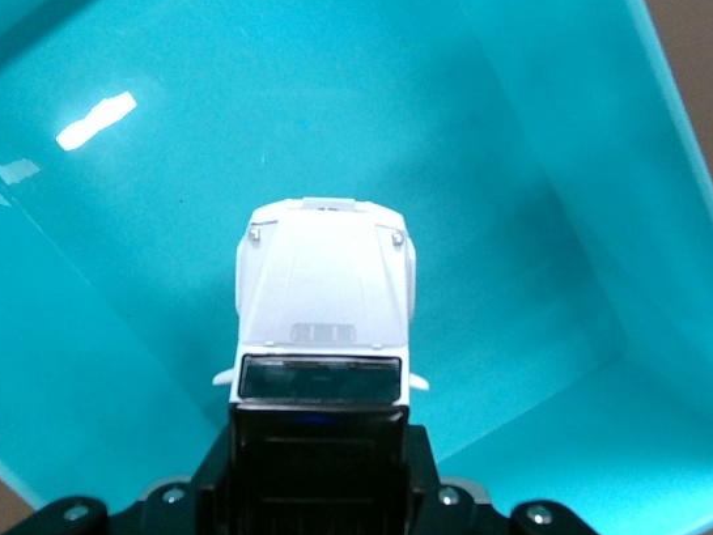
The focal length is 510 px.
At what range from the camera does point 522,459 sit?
0.890 ft

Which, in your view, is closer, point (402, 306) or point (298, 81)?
point (402, 306)

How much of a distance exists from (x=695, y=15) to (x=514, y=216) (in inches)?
4.87

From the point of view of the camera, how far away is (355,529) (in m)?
0.126

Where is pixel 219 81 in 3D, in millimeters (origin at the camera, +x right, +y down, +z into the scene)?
(-62, -84, 228)

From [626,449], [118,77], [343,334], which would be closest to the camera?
[343,334]

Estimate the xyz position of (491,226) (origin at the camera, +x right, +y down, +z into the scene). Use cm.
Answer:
(6.9, -2.1, 26.0)

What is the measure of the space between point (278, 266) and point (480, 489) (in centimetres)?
9.0

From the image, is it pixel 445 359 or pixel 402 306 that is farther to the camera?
pixel 445 359

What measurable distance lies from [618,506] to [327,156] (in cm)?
20.7

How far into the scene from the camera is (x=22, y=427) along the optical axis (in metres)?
0.177

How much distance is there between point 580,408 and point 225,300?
0.201m

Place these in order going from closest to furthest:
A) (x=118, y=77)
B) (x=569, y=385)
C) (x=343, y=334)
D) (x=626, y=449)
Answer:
(x=343, y=334) → (x=118, y=77) → (x=626, y=449) → (x=569, y=385)

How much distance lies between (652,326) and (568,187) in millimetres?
81

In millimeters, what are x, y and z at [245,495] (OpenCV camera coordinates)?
(-27, 56, 124)

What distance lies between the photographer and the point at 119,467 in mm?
206

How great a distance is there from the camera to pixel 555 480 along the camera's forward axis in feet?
0.824

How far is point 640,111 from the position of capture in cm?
16.9

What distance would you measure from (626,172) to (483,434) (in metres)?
0.172

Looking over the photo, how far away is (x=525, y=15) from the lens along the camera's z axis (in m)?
0.191

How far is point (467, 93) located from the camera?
239 mm

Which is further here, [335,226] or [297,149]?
[297,149]

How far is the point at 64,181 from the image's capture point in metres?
0.234
